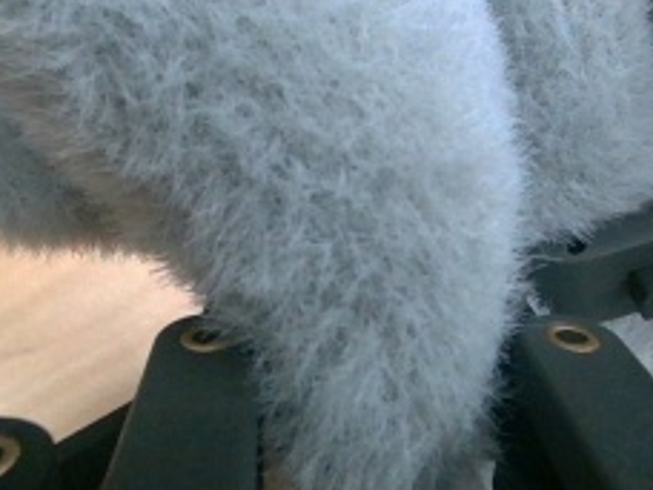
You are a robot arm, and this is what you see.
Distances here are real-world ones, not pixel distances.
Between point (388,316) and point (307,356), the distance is 1.0 cm.
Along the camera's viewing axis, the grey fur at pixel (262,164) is 6.7 cm out.
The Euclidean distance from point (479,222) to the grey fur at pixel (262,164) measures 2.6 cm.
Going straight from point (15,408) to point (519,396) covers 21.1 cm.
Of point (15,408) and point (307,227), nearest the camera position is point (307,227).
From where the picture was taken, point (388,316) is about 7.0 cm away.
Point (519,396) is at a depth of 7.5 cm.
